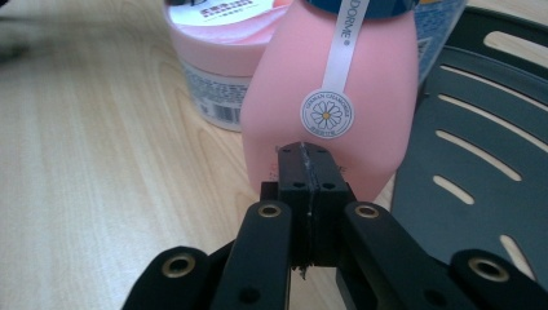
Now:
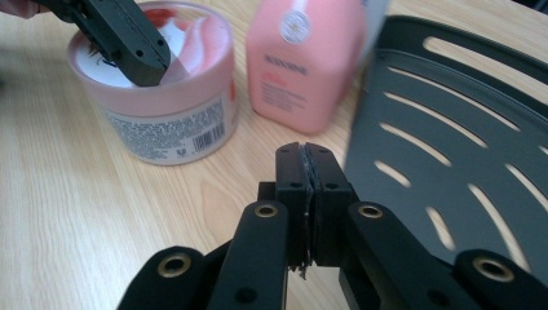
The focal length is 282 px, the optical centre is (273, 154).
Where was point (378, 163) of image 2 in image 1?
[436, 176]
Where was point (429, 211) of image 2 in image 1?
[498, 234]
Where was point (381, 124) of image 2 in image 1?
[438, 132]
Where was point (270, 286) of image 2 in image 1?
on the gripper
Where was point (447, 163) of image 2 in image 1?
[517, 177]
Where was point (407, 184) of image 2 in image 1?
[470, 201]
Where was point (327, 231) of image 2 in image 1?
on the gripper
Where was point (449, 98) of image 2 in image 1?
[515, 103]
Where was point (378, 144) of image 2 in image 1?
[435, 154]
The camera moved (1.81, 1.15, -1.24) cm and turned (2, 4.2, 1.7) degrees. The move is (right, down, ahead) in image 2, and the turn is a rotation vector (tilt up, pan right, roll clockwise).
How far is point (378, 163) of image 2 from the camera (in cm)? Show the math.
In image 1: (436, 176)
Lens distortion: small
Corrected for the turn = (436, 176) rotated by (-2, -4.2, -1.7) degrees = (411, 181)
Shift in x = 411 - 378 = 33 px
Pixels from centre = 411 - 273 = 138 px
Depth = (focal length × move right - pixels from centre × move ahead) / shift = (282 × 1.81 - 138 × (-1.24)) / 33 = (510.42 - (-171.12)) / 33 = 681.54 / 33 = 20.7 cm
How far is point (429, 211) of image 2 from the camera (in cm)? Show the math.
In image 1: (498, 234)
Lens distortion: small
Corrected for the turn = (498, 234) rotated by (-2, -4.2, -1.7) degrees = (470, 234)
Shift in x = 470 - 429 = 41 px
Pixels from centre = 470 - 273 = 197 px
Depth = (focal length × move right - pixels from centre × move ahead) / shift = (282 × 1.81 - 197 × (-1.24)) / 41 = (510.42 - (-244.28)) / 41 = 754.7 / 41 = 18.4 cm
